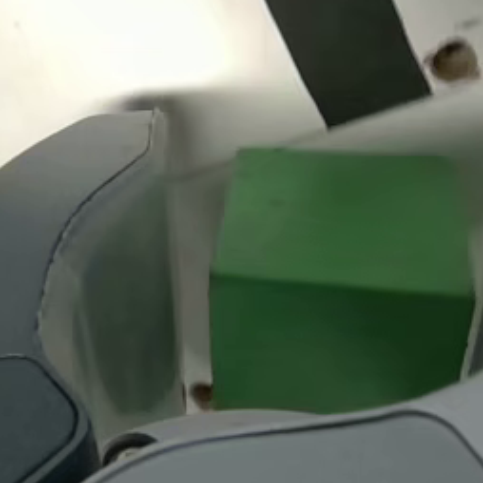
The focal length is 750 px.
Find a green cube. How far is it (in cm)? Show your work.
Position in the image: (343, 301)
Edges: (212, 281), (472, 281)
Span in the image = 472 − 212 = 260 px
Actual span ≈ 4.0 cm
Depth = focal length × actual span ÷ span in the image = 750 × 4.0 ÷ 260 = 11.5 cm
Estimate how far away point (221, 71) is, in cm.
14.0
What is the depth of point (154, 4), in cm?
13.6
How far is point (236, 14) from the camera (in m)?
0.133
